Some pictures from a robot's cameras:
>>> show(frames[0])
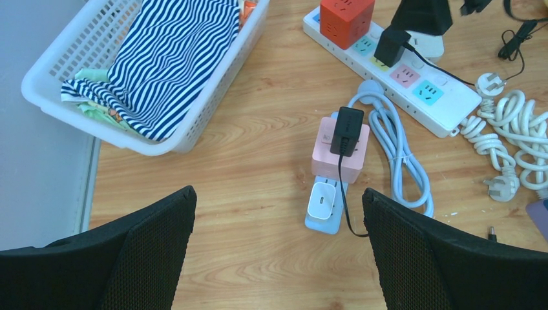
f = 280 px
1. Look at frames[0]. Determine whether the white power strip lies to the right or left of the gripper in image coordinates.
Right
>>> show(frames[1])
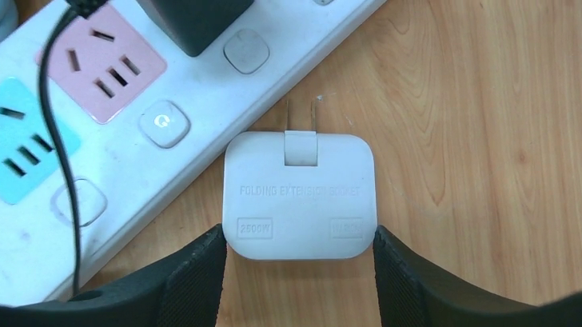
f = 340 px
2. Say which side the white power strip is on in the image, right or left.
Left
